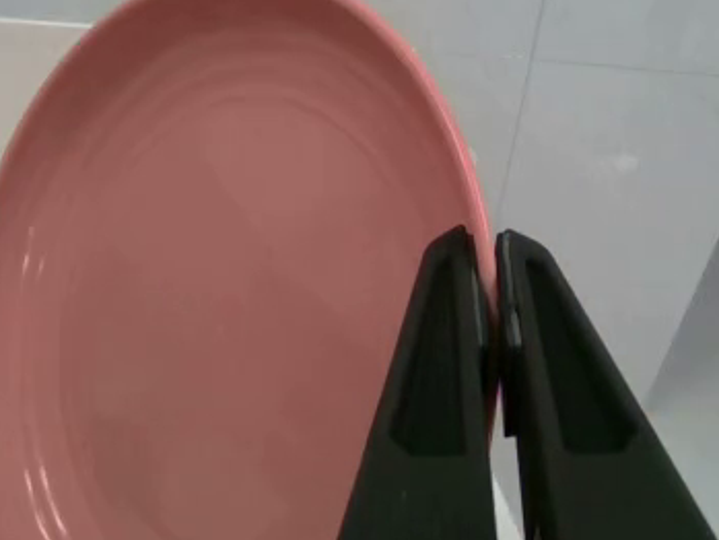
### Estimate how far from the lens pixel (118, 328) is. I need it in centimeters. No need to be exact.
19

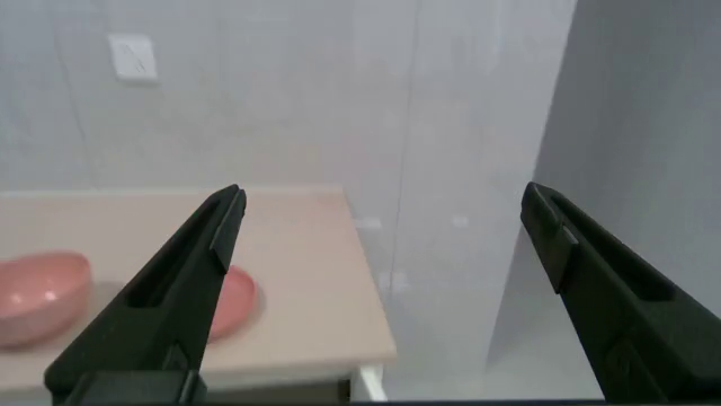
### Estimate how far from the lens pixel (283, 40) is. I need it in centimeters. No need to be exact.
84

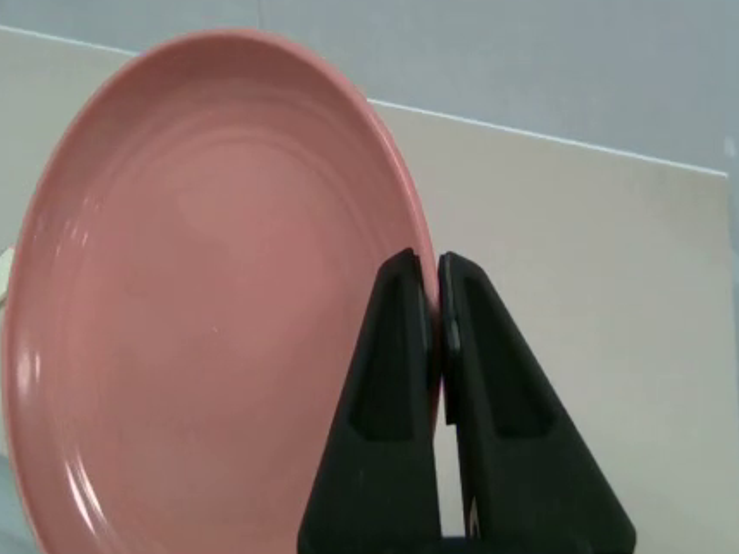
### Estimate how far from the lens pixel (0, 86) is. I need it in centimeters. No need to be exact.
83

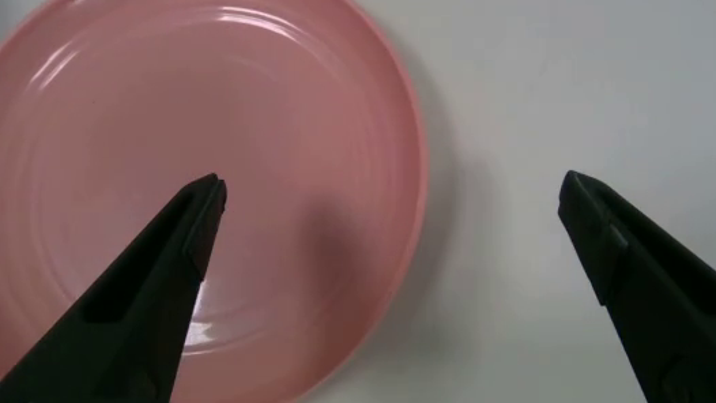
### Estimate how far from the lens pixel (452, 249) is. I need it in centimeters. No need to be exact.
16

